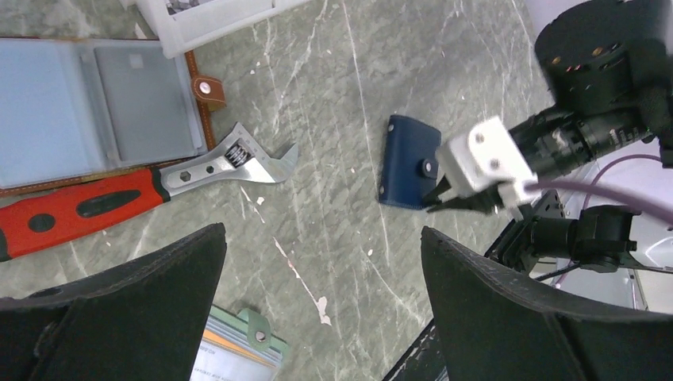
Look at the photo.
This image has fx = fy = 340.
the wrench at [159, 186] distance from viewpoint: 26.7 centimetres.
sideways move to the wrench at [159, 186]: 13.3 centimetres to the left.
